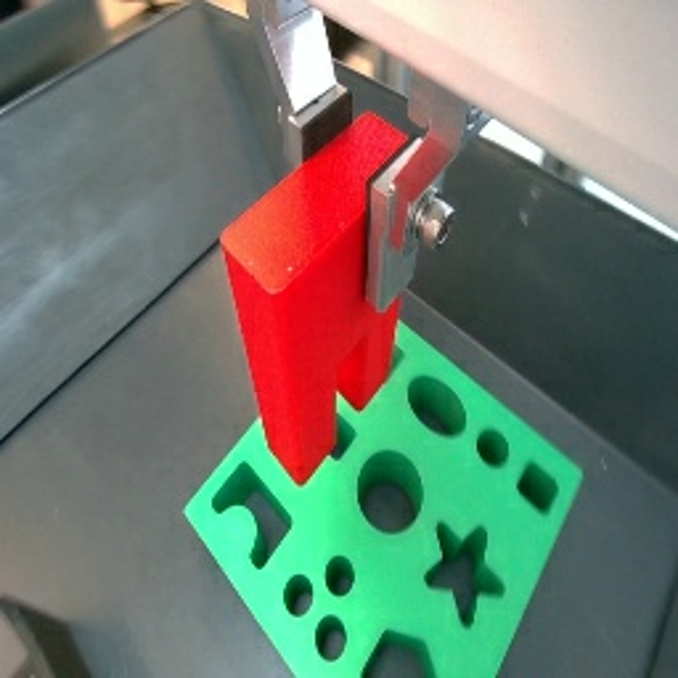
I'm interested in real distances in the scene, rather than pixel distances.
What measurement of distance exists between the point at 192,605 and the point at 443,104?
36.0 cm

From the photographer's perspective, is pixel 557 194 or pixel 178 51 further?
pixel 178 51

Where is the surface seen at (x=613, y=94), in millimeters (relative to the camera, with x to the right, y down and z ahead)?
(40, -26, 58)

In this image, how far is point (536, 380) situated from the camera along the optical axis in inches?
16.63

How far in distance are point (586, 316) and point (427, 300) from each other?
164mm

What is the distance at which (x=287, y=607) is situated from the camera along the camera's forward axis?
12.09 inches

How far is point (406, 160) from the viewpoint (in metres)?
0.11

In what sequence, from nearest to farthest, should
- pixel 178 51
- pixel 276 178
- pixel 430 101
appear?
pixel 430 101 → pixel 276 178 → pixel 178 51

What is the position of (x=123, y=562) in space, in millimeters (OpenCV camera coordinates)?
(-187, 151, 367)

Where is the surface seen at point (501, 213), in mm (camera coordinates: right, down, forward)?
(159, -88, 385)

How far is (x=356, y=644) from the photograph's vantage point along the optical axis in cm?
28.5

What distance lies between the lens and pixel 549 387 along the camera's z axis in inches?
16.30

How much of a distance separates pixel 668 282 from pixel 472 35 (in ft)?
1.12

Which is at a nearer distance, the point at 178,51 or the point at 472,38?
the point at 472,38

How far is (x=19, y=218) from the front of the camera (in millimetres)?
577

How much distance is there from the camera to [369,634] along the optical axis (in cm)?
28.8

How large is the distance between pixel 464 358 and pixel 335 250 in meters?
0.36

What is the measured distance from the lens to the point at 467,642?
0.926 feet

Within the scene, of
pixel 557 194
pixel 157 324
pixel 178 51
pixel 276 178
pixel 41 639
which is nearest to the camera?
pixel 41 639

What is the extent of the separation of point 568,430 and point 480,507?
0.14m

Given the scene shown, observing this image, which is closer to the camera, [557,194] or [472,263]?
[557,194]

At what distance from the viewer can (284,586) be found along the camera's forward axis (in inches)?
12.03

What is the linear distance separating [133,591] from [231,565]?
0.11 metres
